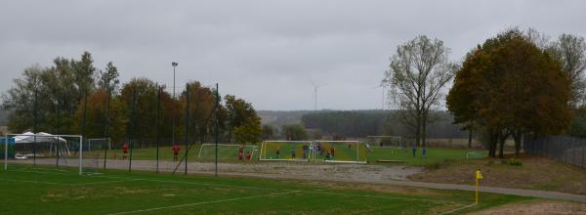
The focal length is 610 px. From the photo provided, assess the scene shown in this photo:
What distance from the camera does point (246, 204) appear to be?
20.3 meters

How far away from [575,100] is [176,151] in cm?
4497

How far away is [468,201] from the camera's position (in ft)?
74.5

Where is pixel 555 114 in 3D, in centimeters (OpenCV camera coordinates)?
(1731, 48, 4059)

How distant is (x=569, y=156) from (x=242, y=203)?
24.1m

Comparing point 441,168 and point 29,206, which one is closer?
point 29,206

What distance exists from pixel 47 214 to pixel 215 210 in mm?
4681

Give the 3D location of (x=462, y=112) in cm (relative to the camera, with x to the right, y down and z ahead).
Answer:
(1245, 39, 4519)

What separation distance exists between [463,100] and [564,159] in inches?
348

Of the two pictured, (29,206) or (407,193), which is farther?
(407,193)

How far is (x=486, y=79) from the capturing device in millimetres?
42219

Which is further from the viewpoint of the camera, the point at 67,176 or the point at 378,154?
the point at 378,154

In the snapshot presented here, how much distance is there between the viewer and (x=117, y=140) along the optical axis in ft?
243

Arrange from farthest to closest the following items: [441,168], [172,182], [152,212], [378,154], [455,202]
1. [378,154]
2. [441,168]
3. [172,182]
4. [455,202]
5. [152,212]

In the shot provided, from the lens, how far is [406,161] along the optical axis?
50625 mm

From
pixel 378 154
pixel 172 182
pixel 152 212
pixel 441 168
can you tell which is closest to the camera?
pixel 152 212

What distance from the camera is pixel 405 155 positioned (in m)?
64.6

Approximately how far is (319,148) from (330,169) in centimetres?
1494

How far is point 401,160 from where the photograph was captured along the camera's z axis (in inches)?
2090

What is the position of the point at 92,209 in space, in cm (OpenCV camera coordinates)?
(-593, 301, 1816)

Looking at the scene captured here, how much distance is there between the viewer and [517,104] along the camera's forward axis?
129ft

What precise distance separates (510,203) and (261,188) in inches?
414

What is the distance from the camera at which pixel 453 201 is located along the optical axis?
22.5m
